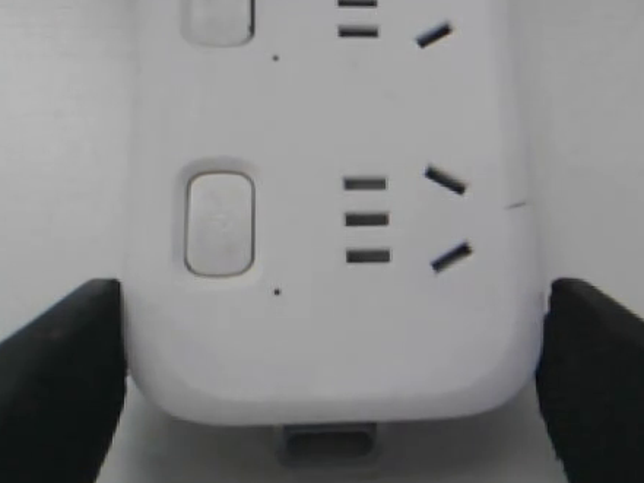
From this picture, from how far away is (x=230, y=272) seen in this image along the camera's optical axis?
12.1 cm

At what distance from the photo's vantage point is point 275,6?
0.437ft

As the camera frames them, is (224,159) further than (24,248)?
No

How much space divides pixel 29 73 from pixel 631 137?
137 mm

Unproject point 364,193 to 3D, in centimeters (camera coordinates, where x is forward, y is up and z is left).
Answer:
(12.6, 0.8, -0.7)

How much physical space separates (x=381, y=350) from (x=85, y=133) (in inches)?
3.22

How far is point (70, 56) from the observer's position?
0.159 metres

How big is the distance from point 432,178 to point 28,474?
0.252 ft

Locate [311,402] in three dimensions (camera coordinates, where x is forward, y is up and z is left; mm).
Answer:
(118, -25, 2)

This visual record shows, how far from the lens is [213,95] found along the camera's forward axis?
0.422ft

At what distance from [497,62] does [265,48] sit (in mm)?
44

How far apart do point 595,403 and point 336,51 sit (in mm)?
74

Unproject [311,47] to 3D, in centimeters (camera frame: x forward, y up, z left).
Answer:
(13.2, 3.6, 0.2)

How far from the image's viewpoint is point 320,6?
134 mm

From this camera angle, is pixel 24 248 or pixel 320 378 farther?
pixel 24 248

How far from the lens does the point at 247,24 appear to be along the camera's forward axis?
5.21 inches

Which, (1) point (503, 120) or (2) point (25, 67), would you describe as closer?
(1) point (503, 120)

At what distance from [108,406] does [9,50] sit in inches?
3.44

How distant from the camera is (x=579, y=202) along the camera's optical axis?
0.527 ft

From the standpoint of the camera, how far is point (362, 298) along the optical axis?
0.121m

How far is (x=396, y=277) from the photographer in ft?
0.402
